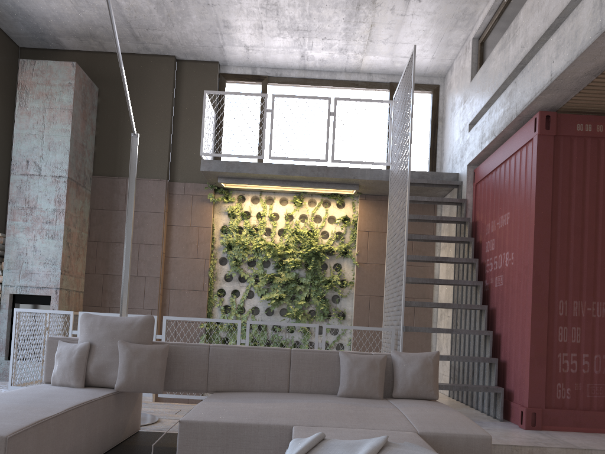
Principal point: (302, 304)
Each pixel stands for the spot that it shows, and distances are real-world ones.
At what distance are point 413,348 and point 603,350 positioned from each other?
3.26 meters

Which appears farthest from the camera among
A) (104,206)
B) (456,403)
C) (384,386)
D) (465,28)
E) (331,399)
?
(104,206)

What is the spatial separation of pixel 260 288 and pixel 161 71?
148 inches

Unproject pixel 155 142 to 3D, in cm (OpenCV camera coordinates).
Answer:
(-231, -254, 810)

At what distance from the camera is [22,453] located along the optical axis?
242cm

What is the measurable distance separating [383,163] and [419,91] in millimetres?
1973

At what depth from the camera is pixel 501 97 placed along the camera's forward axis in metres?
5.81

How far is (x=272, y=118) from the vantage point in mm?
7347

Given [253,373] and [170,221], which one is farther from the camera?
[170,221]

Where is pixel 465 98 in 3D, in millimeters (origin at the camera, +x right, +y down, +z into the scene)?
(2267, -2878, 7217)

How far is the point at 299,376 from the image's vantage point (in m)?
3.92

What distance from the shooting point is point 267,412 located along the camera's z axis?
10.0ft

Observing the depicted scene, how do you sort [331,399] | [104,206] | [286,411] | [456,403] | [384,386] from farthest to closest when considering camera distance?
[104,206], [456,403], [384,386], [331,399], [286,411]

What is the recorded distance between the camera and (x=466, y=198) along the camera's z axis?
6951 mm

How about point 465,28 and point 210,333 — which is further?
point 210,333

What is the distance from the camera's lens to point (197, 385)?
3917 mm

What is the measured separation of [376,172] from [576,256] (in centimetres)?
313

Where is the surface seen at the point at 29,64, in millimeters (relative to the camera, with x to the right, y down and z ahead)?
(-3853, -3403, 7321)

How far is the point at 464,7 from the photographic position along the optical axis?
6.60m

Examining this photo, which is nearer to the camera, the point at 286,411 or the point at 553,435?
the point at 286,411

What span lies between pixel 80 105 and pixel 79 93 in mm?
160

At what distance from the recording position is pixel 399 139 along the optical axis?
6624 millimetres

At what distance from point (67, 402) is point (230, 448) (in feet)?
3.48
